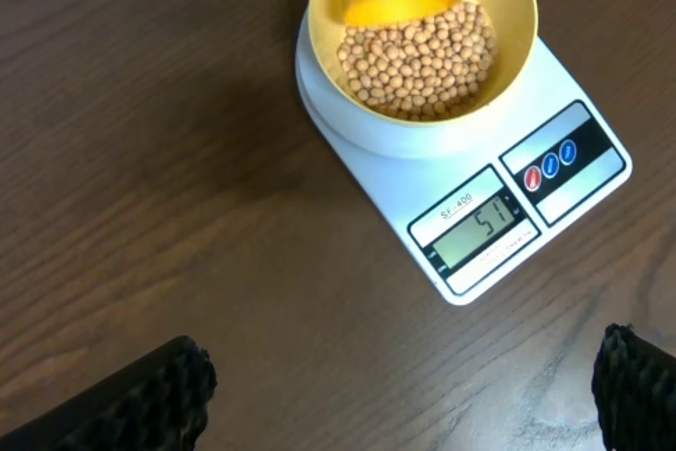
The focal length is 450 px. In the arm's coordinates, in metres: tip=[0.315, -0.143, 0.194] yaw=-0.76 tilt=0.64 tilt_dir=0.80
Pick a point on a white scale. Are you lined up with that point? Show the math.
White scale: at (476, 206)
Spot straight below the gripper: (399, 309)
Error right in the image: about 0.048 m
Error up in the image: about 0.065 m
Image right, in the arm's axes = (cos(yaw), sin(yaw)) = (cos(-0.76), sin(-0.76)) = (0.725, -0.689)
Image up, in the arm's axes = (-sin(yaw), cos(yaw)) = (0.689, 0.725)
Move = error right * image right + error up * image up = 0.048 * (0.725, -0.689) + 0.065 * (0.689, 0.725) = (0.080, 0.014) m
Target = tip + move = (0.315, -0.143) + (0.080, 0.014) = (0.395, -0.129) m
Distance to move = sqrt(0.080^2 + 0.014^2) = 0.081 m
Lined up (within 0.02 m)? 0.081 >= 0.02, so no
